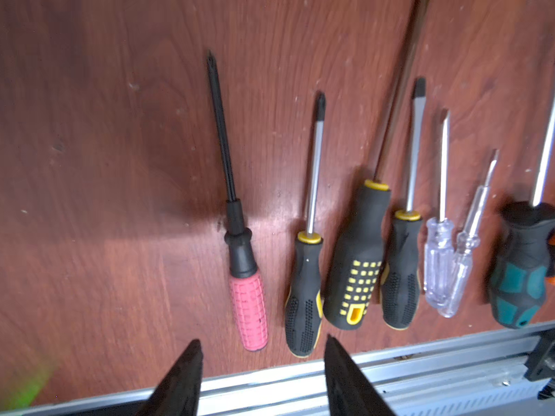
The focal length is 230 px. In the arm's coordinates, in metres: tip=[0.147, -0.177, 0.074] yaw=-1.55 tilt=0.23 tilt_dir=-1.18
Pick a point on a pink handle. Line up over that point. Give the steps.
Pink handle: at (246, 288)
Going straight down, the gripper lands at: (249, 270)
Gap right in the picture ≈ -0.003 m
Gap up in the picture ≈ -0.010 m
Picture right, in the arm's axes = (cos(yaw), sin(yaw)) = (cos(-1.55), sin(-1.55)) = (0.021, -1.000)
Picture up, in the arm's axes = (-sin(yaw), cos(yaw)) = (1.000, 0.021)
Move = gap right · picture right + gap up · picture up = -0.003 · (0.021, -1.000) + (-0.010) · (1.000, 0.021) = (-0.010, 0.003) m
New position = tip + move = (0.147, -0.177) + (-0.010, 0.003) = (0.137, -0.174) m
Distance to move = √((-0.010)² + 0.003²) = 0.010 m
Lined up before the move (within 0.02 m)? 0.010 < 0.02, so yes
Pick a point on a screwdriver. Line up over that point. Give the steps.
Screwdriver: at (517, 285)
Going straight down, the gripper lands at: (249, 270)
Gap right in the picture ≈ 0.206 m
Gap up in the picture ≈ -0.036 m
Picture right, in the arm's axes = (cos(yaw), sin(yaw)) = (cos(-1.55), sin(-1.55)) = (0.021, -1.000)
Picture up, in the arm's axes = (-sin(yaw), cos(yaw)) = (1.000, 0.021)
Move = gap right · picture right + gap up · picture up = 0.206 · (0.021, -1.000) + (-0.036) · (1.000, 0.021) = (-0.032, -0.207) m
New position = tip + move = (0.147, -0.177) + (-0.032, -0.207) = (0.115, -0.384) m
Distance to move = √((-0.032)² + (-0.207)²) = 0.209 m
Lined up before the move (within 0.02 m)? 0.209 ≥ 0.02, so no
